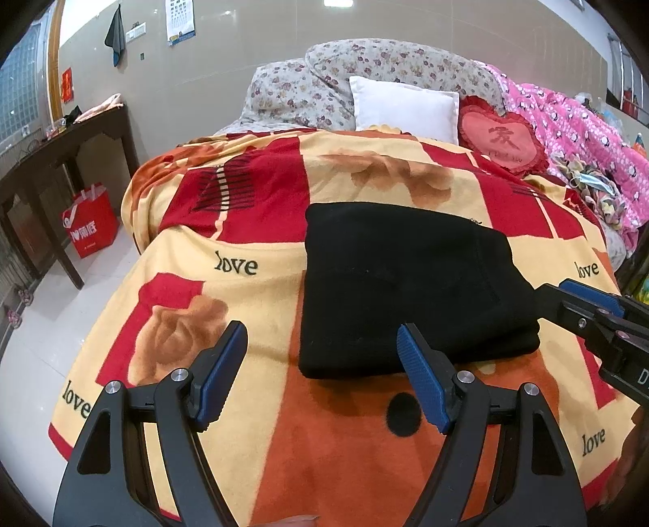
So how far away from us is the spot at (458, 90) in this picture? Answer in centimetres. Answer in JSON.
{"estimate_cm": 70.0}

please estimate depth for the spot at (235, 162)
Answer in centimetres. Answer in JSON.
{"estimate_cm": 33.9}

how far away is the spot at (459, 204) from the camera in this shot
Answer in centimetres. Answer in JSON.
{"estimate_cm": 29.2}

